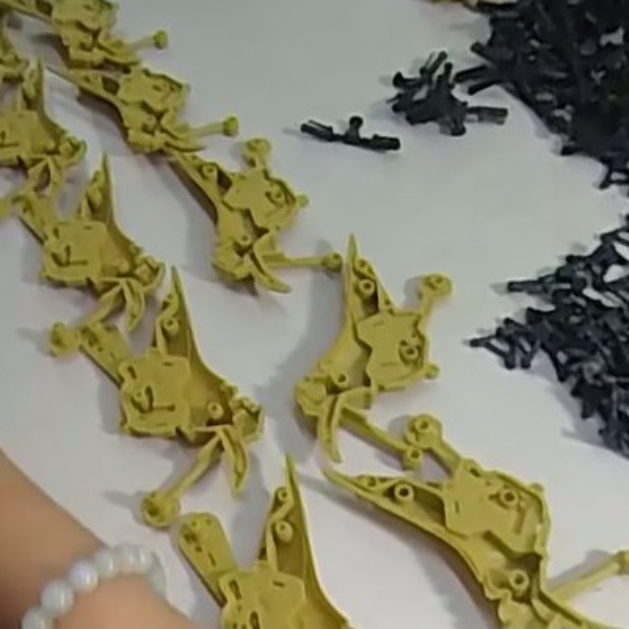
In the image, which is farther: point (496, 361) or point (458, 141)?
point (458, 141)

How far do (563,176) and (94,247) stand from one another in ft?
0.719

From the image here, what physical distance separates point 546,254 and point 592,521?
124 mm

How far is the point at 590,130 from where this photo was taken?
429 mm

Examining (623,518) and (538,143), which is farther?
(538,143)

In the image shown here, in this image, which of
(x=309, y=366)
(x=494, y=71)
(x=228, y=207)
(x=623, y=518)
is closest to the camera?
(x=623, y=518)

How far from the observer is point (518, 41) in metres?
0.472

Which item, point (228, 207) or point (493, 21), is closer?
point (228, 207)

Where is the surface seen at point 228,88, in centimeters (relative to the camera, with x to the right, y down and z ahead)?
(-5.9, -15.3, 60.3)

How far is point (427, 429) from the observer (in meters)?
0.333

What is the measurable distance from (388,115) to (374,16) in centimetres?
11.5

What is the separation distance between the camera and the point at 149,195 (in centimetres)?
42.5

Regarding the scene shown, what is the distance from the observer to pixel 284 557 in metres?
0.308

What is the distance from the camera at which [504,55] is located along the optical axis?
0.462 m

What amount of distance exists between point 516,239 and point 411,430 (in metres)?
0.114

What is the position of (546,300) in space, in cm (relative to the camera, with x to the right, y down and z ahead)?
(9.7, -0.6, 37.6)

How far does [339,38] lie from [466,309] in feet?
0.819

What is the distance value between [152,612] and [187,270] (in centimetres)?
20.0

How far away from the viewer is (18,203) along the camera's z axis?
1.363 ft

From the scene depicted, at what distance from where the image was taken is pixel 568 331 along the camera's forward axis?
1.180 feet

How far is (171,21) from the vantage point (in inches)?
21.83

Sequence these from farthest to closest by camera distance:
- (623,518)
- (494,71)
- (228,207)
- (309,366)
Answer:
(494,71) → (228,207) → (309,366) → (623,518)

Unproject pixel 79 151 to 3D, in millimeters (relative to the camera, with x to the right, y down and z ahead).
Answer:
(-114, -79, 426)
